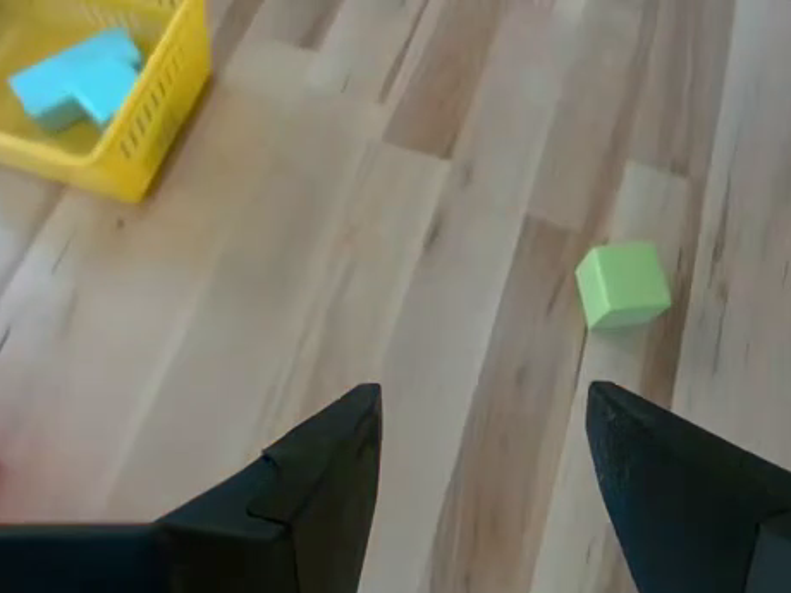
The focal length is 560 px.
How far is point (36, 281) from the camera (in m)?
0.259
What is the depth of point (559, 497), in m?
0.239
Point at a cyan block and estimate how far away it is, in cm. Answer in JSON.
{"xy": [76, 78], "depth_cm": 27.2}
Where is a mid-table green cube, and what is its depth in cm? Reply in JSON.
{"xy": [623, 282], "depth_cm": 24.0}
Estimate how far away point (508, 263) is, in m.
0.274
